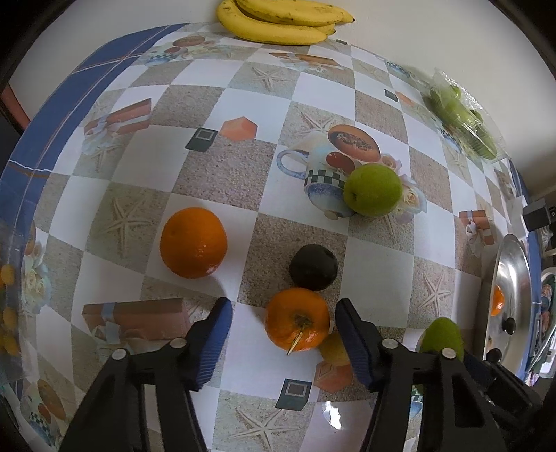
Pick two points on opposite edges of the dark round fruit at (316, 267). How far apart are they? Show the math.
Physical span ≈ 2.8 cm
Opposite edges: (291, 260), (337, 274)
Span in the image = √((337 − 291)² + (274 − 260)²) = 48 px
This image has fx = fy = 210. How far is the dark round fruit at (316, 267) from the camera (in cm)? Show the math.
Depth = focal length × physical span / span in the image = 210 × 2.8 / 48 = 12.2 cm
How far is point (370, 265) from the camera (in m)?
0.15
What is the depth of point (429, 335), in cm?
10.3
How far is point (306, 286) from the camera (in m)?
0.12
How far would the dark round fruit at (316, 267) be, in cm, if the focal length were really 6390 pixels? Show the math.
Depth = focal length × physical span / span in the image = 6390 × 2.8 / 48 = 372.8 cm
